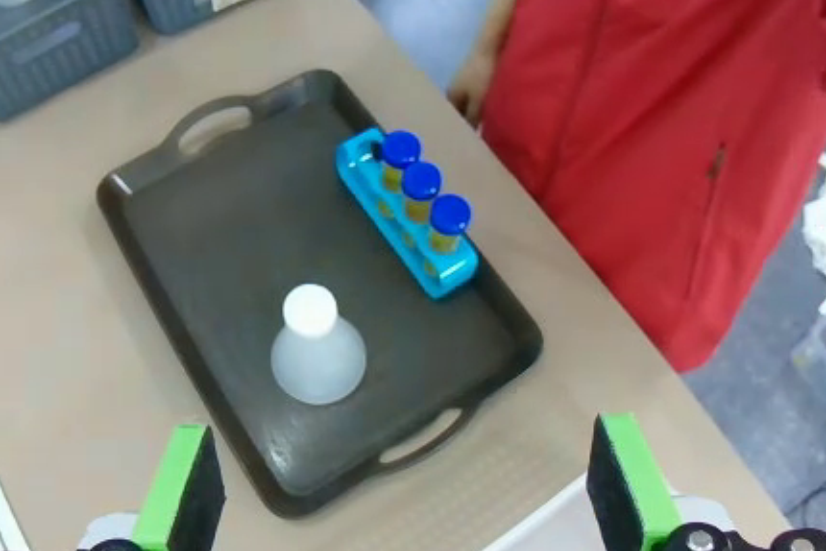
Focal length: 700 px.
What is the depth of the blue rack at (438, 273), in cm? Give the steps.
True size ≈ 17.3 cm
Opposite edges: (349, 140), (462, 285)
Size in pixels = √((462 - 349)² + (285 - 140)²) = 184 px
Distance = focal length × true size / size in pixels = 700 × 17.3 / 184 = 65.8 cm
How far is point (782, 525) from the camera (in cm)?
56.5
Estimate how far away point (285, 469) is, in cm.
57.6
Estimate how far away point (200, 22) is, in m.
0.796
